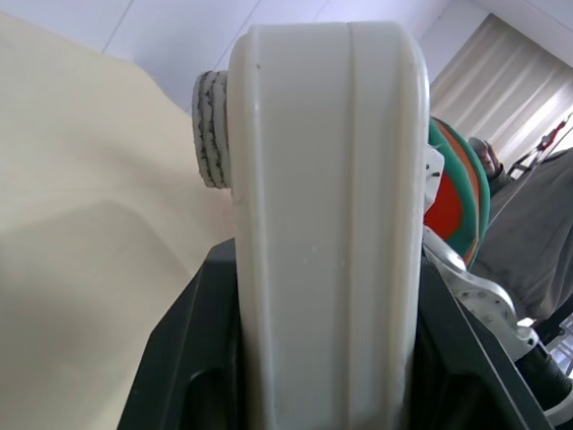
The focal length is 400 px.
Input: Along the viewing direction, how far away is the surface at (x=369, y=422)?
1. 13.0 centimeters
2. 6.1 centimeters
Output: 2
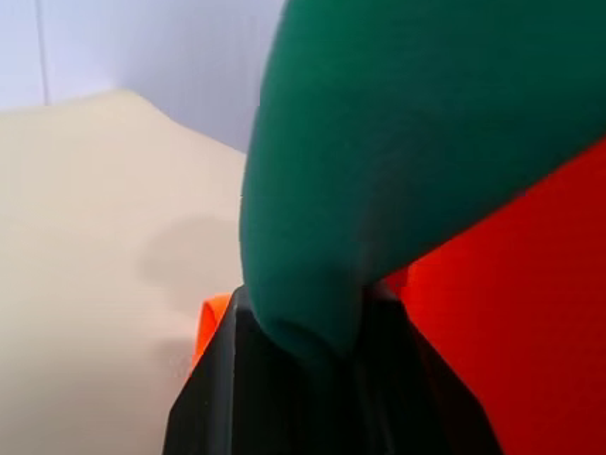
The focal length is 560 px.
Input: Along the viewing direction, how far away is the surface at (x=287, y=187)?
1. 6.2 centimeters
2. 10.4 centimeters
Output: 1
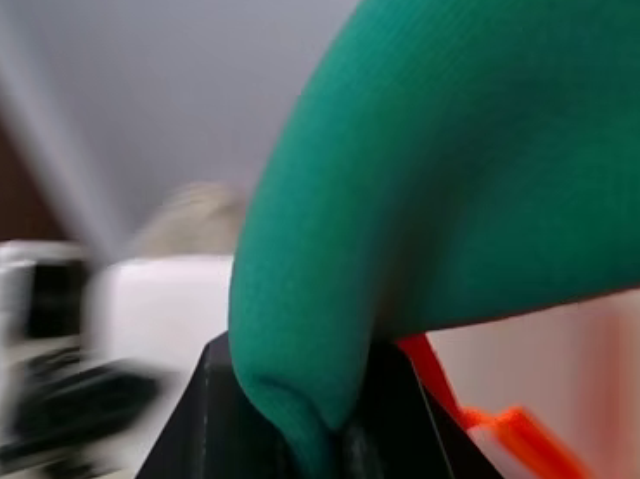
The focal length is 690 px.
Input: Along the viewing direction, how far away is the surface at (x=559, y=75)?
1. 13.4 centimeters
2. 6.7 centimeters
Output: 2
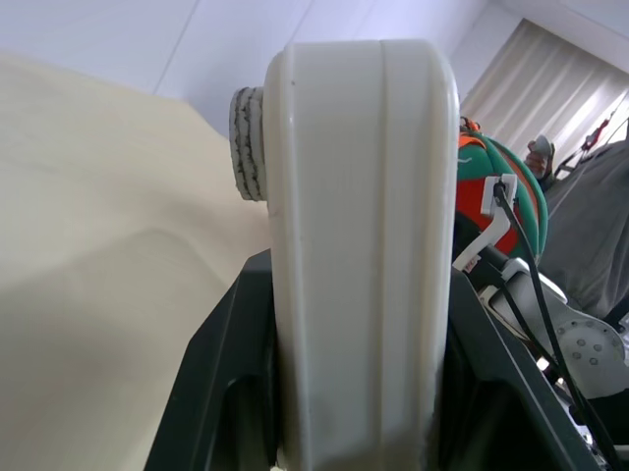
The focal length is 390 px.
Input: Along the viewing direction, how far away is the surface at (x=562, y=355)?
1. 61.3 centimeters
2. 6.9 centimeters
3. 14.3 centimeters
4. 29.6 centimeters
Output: 4
